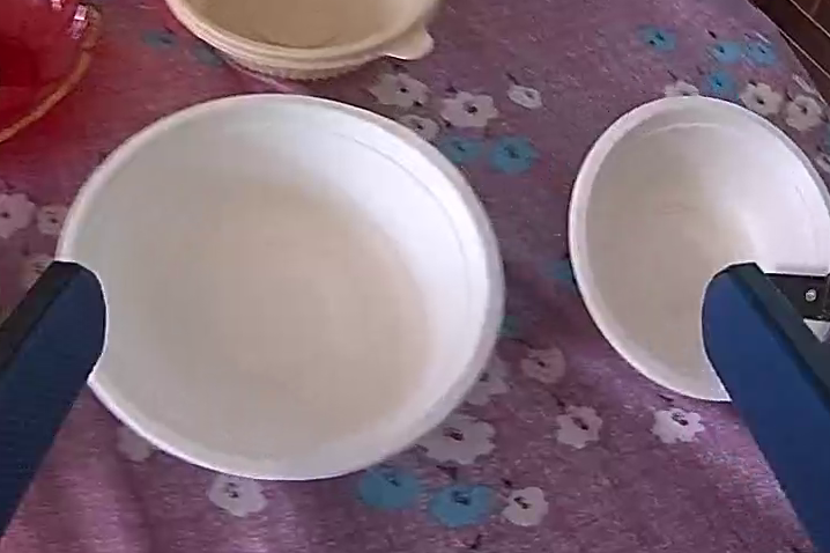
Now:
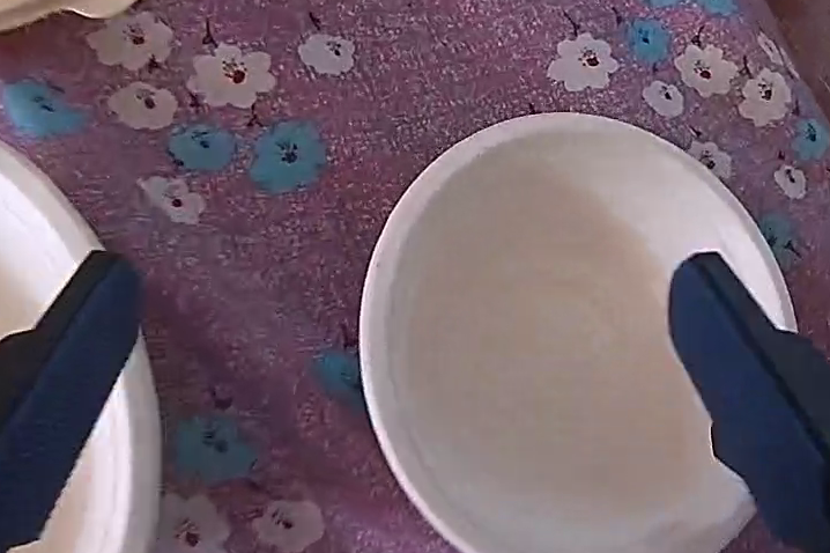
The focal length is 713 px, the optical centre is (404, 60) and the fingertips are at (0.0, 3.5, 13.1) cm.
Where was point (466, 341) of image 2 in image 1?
[637, 245]
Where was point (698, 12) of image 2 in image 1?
[751, 63]
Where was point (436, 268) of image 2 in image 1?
[611, 203]
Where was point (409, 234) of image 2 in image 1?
[592, 183]
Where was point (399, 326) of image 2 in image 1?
[593, 240]
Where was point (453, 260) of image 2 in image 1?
[620, 197]
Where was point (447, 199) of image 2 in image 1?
[612, 158]
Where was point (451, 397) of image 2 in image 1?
[633, 283]
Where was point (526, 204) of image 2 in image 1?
[662, 160]
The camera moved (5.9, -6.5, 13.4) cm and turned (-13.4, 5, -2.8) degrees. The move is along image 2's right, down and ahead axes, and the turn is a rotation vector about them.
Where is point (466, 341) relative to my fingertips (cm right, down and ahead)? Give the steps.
Same point in image 1: (637, 245)
Lens distortion: noticeable, but triangulation still works here
Corrected for the turn = (637, 245) rotated by (13.4, -5, 2.8) degrees = (558, 81)
Shift in y = 81 − 341 = -260 px
Pixels from centre = 81 − 60 = 21 px
Depth = (focal length × move down − pixels from centre × move ahead) / shift = (713 × (-6.5) − 21 × 13.4) / (-260) = (-4634.5 − 281.4) / (-260) = -4915.9 / (-260) = 18.9 cm
Right of the camera ≈ 1.7 cm
Down from the camera ≈ 7.9 cm
From the fingertips = (right, down, depth) − fingertips = (1.7, 7.9, 18.9) − (0.0, 3.5, 13.1) = (1.7, 4.4, 5.8) cm
Between the fingers? no
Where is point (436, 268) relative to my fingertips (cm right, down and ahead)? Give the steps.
Same point in image 1: (611, 203)
Lens distortion: small
Corrected for the turn = (611, 203) rotated by (13.4, -5, 2.8) degrees = (538, 41)
Shift in y = 41 − 268 = -227 px
Pixels from centre = 41 − 60 = -19 px
Depth = (focal length × move down − pixels from centre × move ahead) / shift = (713 × (-6.5) − (-19) × 13.4) / (-227) = (-4634.5 − (-254.6)) / (-227) = -4379.9 / (-227) = 19.3 cm
Right of the camera ≈ 0.9 cm
Down from the camera ≈ 5.8 cm
From the fingertips = (right, down, depth) − fingertips = (0.9, 5.8, 19.3) − (0.0, 3.5, 13.1) = (0.9, 2.3, 6.2) cm
Between the fingers? no
